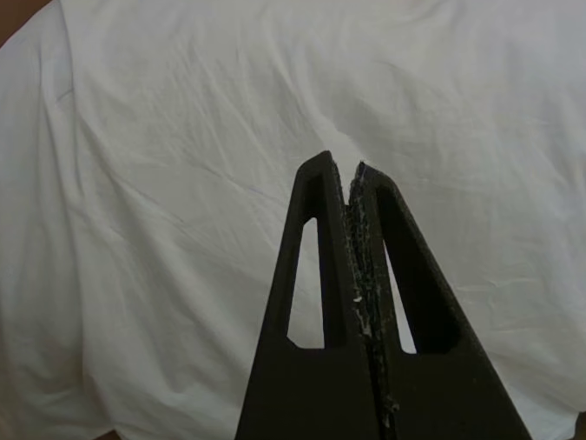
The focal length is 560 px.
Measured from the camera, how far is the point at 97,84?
1.696 feet

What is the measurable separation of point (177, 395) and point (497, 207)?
0.365 meters

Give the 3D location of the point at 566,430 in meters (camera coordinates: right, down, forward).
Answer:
(0.300, 0.229, 0.610)

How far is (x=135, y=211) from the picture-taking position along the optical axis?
51.6cm

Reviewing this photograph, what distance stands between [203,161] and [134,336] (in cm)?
19.1

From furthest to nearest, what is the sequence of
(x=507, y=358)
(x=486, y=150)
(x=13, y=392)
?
(x=13, y=392) → (x=507, y=358) → (x=486, y=150)

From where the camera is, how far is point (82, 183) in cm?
52.0

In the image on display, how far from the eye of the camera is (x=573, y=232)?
0.500 metres

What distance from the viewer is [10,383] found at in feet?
2.198

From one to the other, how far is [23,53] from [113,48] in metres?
0.100

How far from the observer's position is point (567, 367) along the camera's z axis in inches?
21.37

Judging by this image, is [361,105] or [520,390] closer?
[361,105]

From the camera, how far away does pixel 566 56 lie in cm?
49.3

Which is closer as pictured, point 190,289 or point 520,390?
point 190,289

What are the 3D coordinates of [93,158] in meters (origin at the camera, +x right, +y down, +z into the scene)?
(-0.182, -0.056, 0.518)

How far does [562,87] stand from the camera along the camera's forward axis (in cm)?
48.7

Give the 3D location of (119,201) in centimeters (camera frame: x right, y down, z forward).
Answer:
(-15.9, -1.7, 52.1)

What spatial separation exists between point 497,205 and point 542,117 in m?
0.087

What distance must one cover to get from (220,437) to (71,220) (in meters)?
0.281

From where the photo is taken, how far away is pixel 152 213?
51.9 cm

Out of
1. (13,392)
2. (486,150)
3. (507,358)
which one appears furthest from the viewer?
(13,392)

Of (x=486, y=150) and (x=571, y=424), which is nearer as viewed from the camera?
(x=486, y=150)

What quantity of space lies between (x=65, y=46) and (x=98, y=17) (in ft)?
0.146
